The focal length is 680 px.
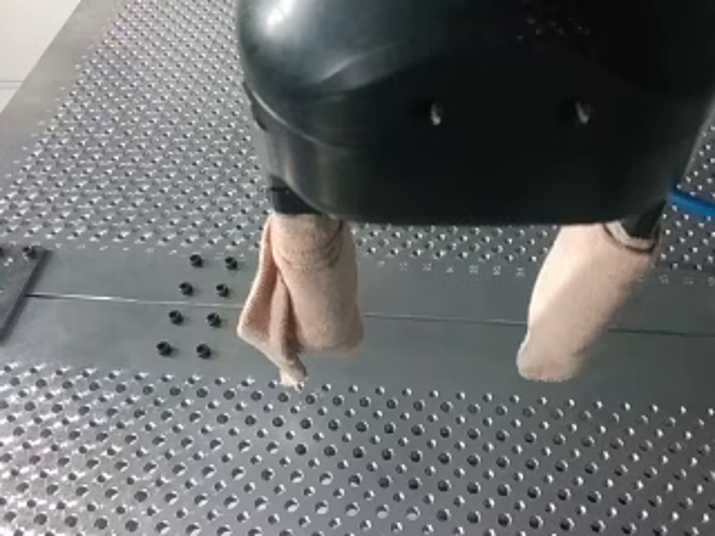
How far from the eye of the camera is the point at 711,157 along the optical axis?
65.5 cm

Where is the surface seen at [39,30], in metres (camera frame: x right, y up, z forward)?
(-0.788, 0.591, 1.780)

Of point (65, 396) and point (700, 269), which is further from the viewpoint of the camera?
point (700, 269)

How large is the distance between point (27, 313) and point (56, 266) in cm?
5.0

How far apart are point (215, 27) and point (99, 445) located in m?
0.542

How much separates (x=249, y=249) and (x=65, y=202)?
0.185 meters

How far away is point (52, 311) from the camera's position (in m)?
0.568

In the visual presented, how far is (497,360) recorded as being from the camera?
20.29 inches

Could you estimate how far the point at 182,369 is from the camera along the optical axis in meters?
0.526

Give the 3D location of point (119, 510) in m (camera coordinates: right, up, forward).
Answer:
(-0.155, -0.159, 0.455)

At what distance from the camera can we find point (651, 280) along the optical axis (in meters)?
0.561

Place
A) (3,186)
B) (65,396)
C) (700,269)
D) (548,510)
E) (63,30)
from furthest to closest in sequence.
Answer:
(63,30), (3,186), (700,269), (65,396), (548,510)

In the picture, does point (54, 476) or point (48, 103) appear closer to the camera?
point (54, 476)

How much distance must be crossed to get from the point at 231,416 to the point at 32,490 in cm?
13.4

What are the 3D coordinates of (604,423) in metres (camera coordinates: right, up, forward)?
(0.178, -0.112, 0.475)

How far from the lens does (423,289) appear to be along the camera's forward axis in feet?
1.853

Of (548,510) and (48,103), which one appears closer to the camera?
(548,510)

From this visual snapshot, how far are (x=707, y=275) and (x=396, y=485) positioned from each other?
323mm

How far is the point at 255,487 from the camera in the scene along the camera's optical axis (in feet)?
1.507

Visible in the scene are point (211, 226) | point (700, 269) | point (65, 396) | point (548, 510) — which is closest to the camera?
point (548, 510)

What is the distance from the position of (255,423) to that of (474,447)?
0.157 metres

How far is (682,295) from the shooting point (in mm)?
548

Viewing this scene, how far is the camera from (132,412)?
0.503 metres
